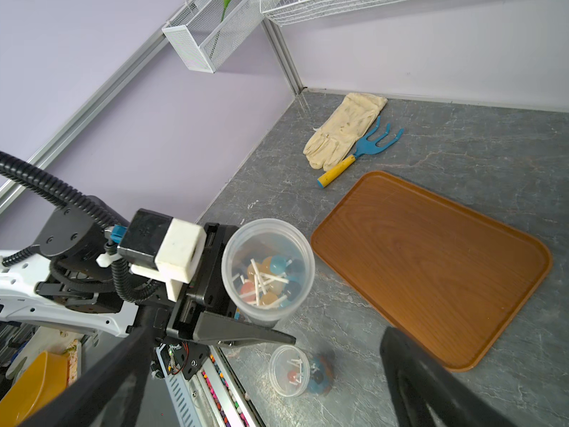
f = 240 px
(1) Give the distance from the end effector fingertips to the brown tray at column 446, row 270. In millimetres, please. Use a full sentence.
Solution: The straight-line distance between the gripper tips and the brown tray at column 446, row 270 is 404 mm.
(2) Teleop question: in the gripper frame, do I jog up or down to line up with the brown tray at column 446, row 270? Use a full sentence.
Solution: In the tool frame, the vertical direction toward the brown tray at column 446, row 270 is down.
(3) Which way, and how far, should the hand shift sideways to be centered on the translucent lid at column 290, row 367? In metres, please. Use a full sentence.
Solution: The horizontal offset in the image from the tool tip to the translucent lid at column 290, row 367 is 0.032 m right.
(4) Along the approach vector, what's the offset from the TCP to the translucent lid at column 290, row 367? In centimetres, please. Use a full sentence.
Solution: Along the tool axis, the translucent lid at column 290, row 367 sits beyond the tool tip by 13.4 cm.
